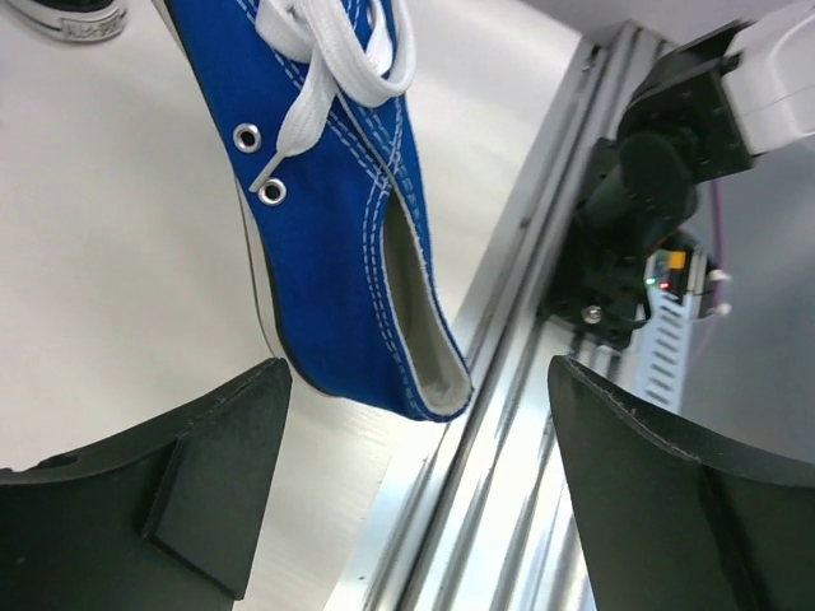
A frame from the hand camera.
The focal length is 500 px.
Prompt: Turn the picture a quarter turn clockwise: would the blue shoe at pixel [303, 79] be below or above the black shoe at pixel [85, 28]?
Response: below

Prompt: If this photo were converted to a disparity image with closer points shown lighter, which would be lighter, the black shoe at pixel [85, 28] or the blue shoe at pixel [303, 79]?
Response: the blue shoe

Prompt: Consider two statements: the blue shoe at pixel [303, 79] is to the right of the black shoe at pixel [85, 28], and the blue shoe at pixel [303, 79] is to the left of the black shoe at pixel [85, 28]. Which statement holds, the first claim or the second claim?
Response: the first claim

